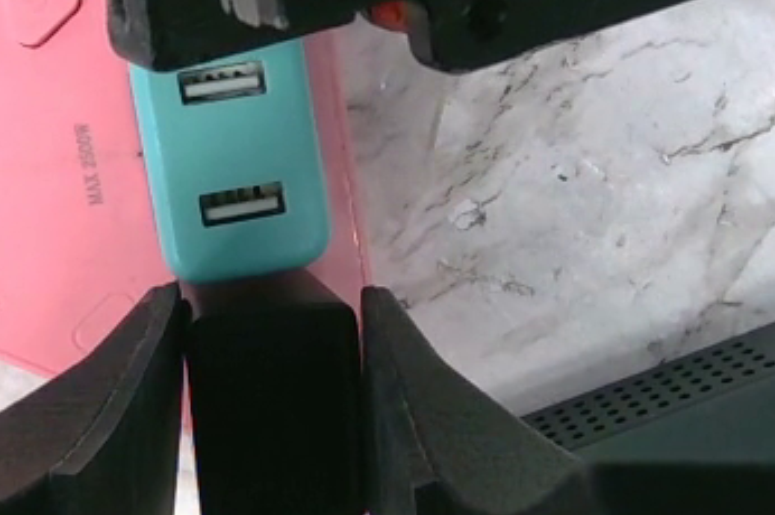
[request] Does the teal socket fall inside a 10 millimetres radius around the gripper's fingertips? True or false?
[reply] false
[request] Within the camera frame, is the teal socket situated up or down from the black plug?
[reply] up
